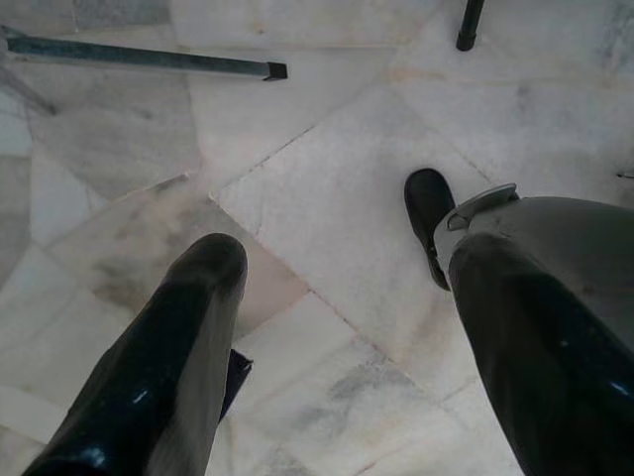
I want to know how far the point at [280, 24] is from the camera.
571 millimeters
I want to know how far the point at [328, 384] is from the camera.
679 millimeters
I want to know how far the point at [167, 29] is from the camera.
587 millimeters
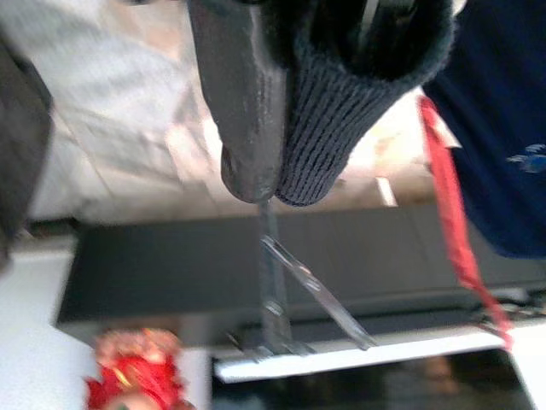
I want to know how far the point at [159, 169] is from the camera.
1211 millimeters
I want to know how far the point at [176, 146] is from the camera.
1131 millimeters
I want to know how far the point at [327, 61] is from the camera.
65 millimeters
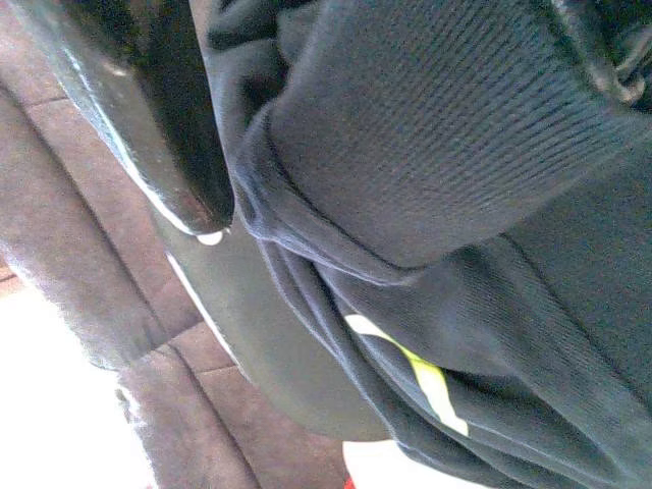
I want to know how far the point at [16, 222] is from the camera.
832 millimeters
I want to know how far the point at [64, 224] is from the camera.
852 millimeters
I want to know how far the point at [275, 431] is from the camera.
907 millimeters
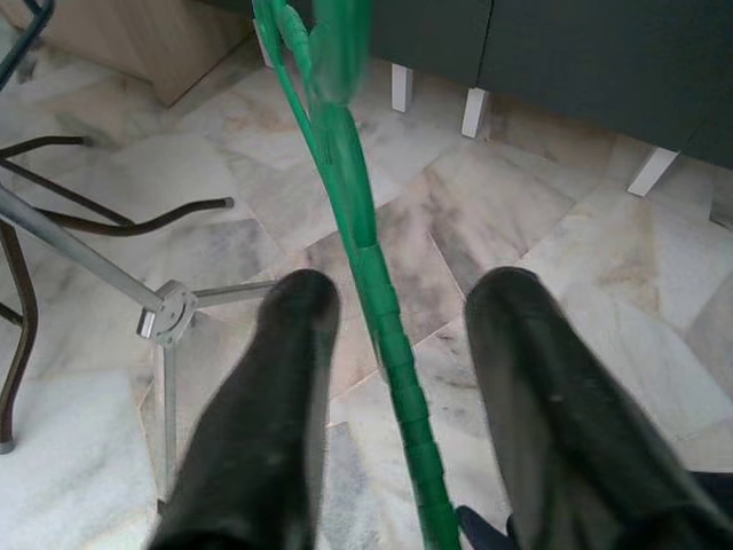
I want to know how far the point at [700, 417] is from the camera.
741 millimeters
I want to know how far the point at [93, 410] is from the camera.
789 millimeters
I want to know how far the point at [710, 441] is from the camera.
724 millimeters
